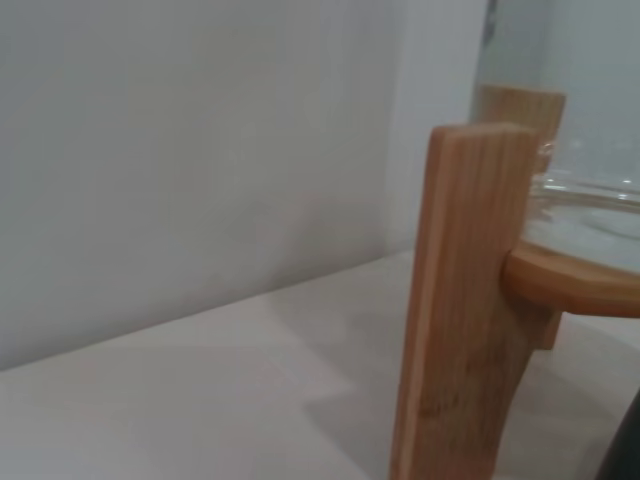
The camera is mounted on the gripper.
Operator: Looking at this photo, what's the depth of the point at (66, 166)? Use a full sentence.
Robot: In this image, the depth of the point at (66, 166) is roughly 30 centimeters.
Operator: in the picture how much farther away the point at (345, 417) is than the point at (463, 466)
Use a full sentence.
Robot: Measured from the camera, the point at (345, 417) sits behind the point at (463, 466) by 5 centimeters.
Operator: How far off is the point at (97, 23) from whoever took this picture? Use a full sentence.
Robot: The point at (97, 23) is at a depth of 28 centimeters.
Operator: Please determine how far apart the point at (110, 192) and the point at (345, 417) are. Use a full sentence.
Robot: The point at (110, 192) and the point at (345, 417) are 16 centimeters apart.
